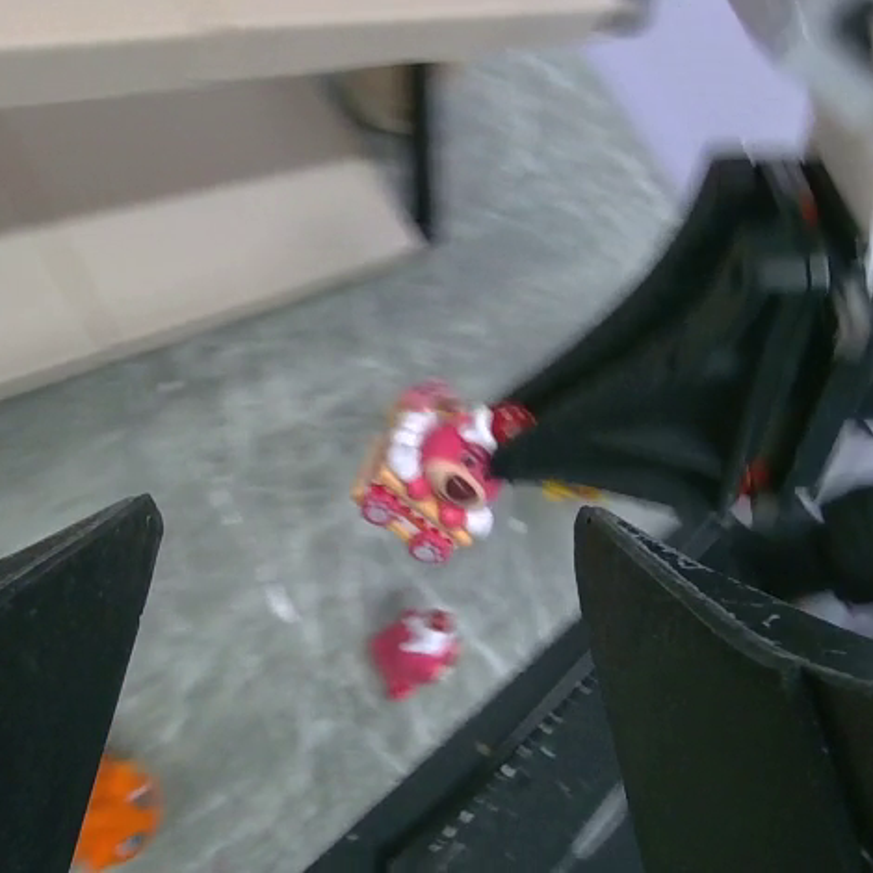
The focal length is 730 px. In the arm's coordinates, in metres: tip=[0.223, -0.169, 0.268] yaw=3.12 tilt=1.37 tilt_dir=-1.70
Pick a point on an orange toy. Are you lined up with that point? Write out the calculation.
Orange toy: at (123, 816)
Going straight down, the gripper lands at: (136, 670)
Gap right in the picture ~ -0.005 m
Gap up in the picture ~ -0.062 m
Picture right, in the arm's axes = (cos(yaw), sin(yaw)) = (cos(3.12), sin(3.12)) = (-1.000, 0.022)
Picture up, in the arm's axes = (-sin(yaw), cos(yaw)) = (-0.022, -1.000)
Move = gap right * picture right + gap up * picture up = -0.005 * (-1.000, 0.022) + (-0.062) * (-0.022, -1.000) = (0.006, 0.062) m
New position = tip + move = (0.223, -0.169) + (0.006, 0.062) = (0.229, -0.107) m
Distance to move = sqrt(0.006**2 + 0.062**2) = 0.062 m
Lined up (within 0.02 m)? 0.062 >= 0.02, so no
